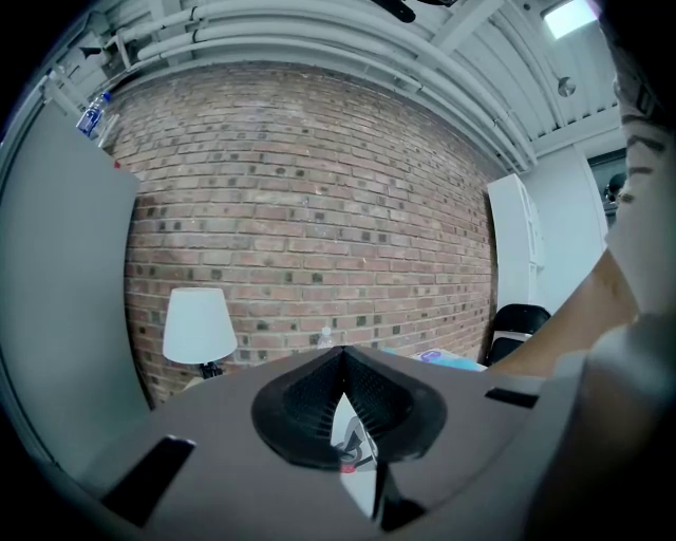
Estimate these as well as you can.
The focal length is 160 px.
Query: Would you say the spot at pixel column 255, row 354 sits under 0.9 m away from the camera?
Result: yes
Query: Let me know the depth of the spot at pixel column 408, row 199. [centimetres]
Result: approx. 72.9 cm
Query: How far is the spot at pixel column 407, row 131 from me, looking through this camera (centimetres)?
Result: approx. 77.2 cm
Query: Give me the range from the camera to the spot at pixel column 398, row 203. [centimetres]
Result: approx. 70.9 cm
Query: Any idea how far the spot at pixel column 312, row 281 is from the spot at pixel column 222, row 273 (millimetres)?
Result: approx. 324 mm
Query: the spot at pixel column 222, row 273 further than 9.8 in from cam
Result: yes
